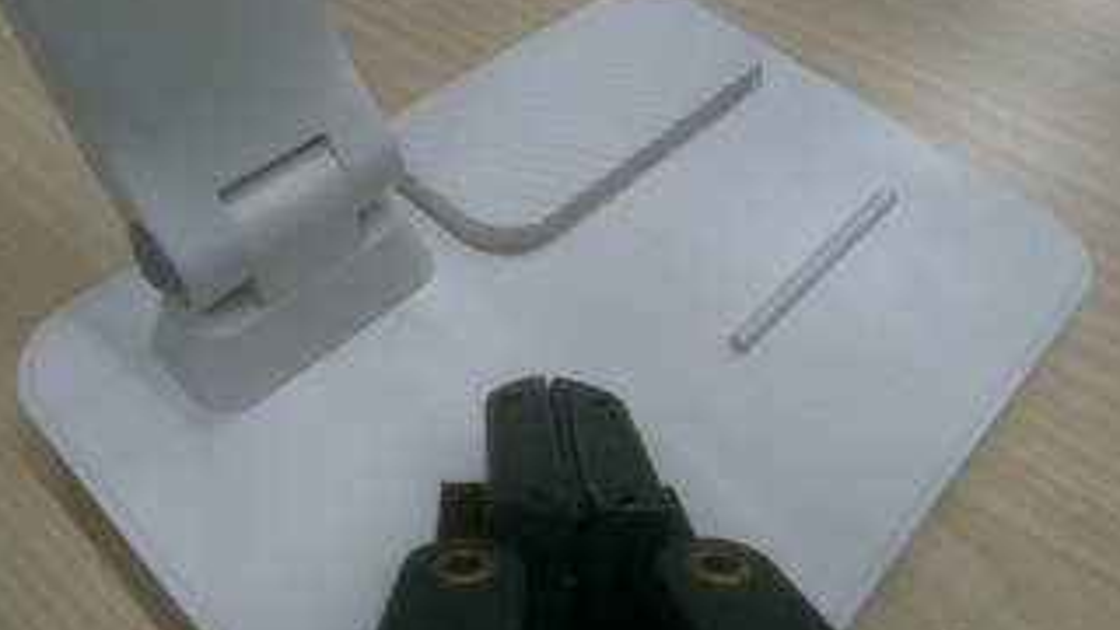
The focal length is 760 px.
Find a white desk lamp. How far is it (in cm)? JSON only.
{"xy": [764, 267], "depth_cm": 14.1}
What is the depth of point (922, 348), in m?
0.13
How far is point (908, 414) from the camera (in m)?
0.13
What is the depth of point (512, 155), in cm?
14.8
